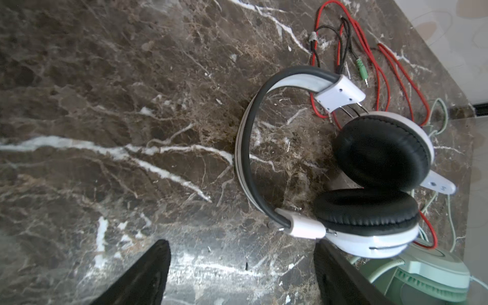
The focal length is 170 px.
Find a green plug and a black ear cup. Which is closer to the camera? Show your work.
Green plug: at (361, 68), depth ≈ 27.9 cm
Black ear cup: at (382, 155), depth ≈ 19.6 cm
Depths: 19.6 < 27.9
Closer to the camera: black ear cup
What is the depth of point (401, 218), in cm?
15.9
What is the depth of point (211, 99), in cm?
17.7
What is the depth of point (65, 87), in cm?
12.9
